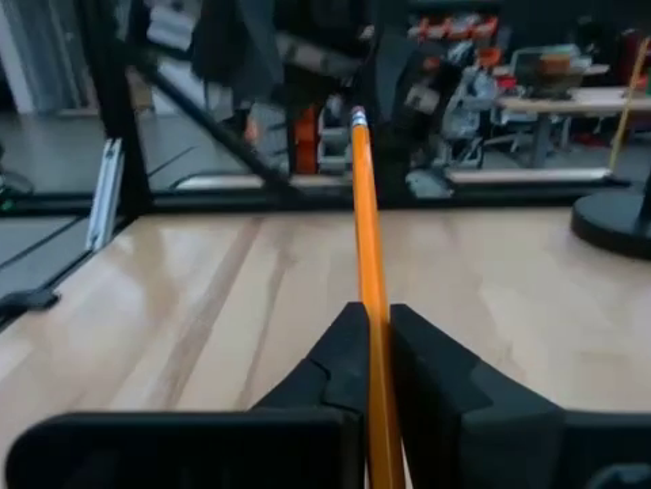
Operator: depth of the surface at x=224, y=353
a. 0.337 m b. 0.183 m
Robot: a
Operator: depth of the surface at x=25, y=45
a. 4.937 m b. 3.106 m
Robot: a
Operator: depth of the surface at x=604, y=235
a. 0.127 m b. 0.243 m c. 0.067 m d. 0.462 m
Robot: d
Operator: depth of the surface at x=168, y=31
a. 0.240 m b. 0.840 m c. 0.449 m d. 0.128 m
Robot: a
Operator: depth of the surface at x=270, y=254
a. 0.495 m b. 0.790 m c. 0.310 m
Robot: a
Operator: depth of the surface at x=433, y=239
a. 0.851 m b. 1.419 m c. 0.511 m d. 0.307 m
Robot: c
